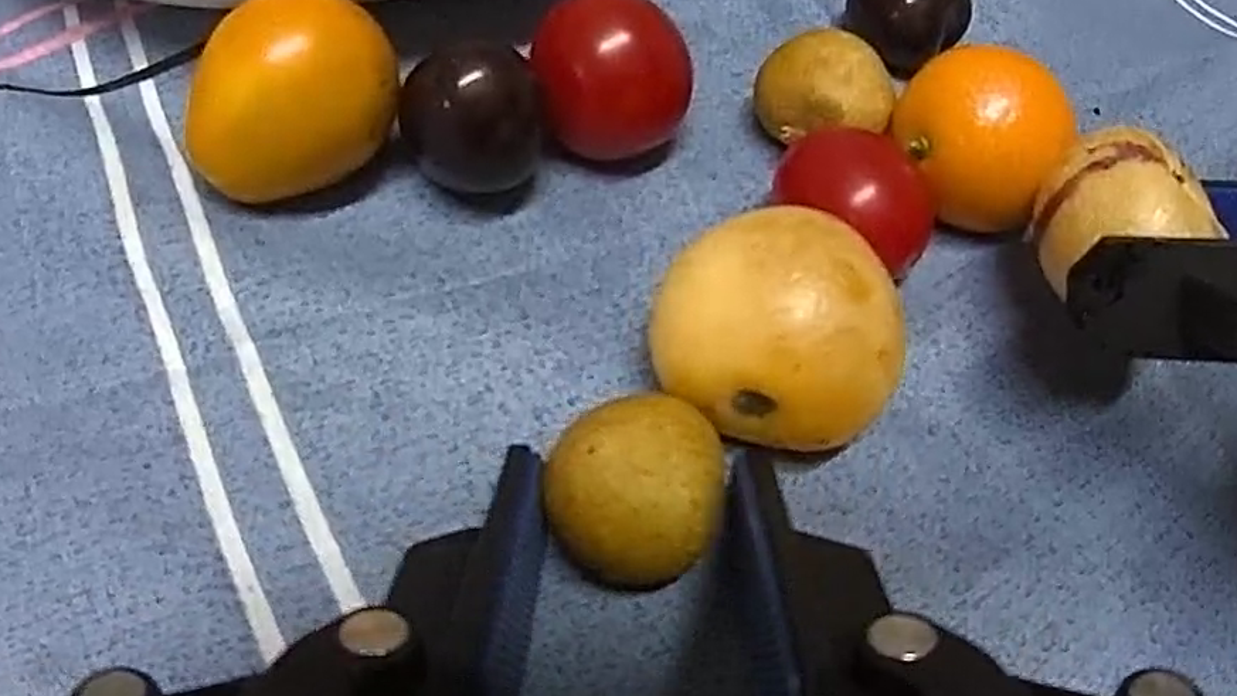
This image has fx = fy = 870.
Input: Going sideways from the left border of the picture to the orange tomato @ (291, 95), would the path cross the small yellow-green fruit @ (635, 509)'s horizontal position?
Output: No
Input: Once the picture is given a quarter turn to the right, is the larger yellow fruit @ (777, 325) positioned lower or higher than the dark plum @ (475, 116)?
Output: Lower
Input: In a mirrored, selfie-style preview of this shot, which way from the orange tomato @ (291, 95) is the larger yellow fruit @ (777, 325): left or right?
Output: Left
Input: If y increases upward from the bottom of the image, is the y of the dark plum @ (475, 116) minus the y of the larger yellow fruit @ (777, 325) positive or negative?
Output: Positive
